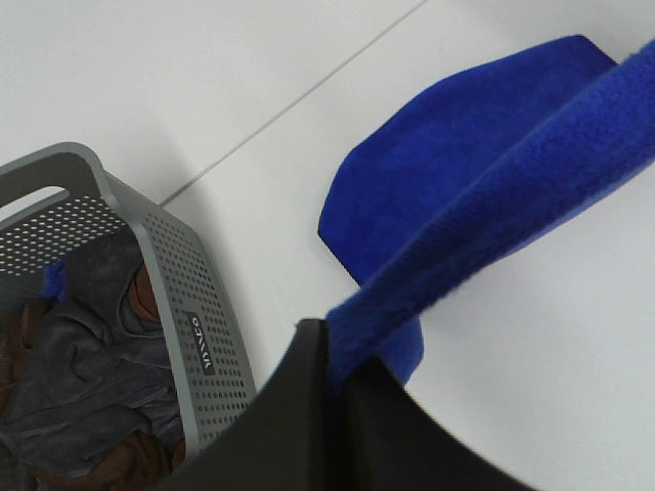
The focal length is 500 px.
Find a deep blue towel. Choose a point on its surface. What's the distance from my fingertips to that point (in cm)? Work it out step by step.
Where the fingertips would meet: at (325, 355), depth ≈ 12.1 cm
Deep blue towel: at (431, 150), depth ≈ 50.1 cm
Ahead = object depth - fingertip depth = 50.1 - 12.1 = 38.0 cm
Right of the fingertips ≈ 10.5 cm
Down from the fingertips ≈ -10.4 cm
Distance = √(ahead² + right² + down²) = √(38.0² + 10.5² + (-10.4)²) = 40.8 cm
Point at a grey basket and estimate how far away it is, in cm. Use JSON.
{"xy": [94, 204], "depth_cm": 50.9}
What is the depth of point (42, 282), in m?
0.57
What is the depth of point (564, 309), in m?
0.47
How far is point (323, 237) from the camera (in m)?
0.53
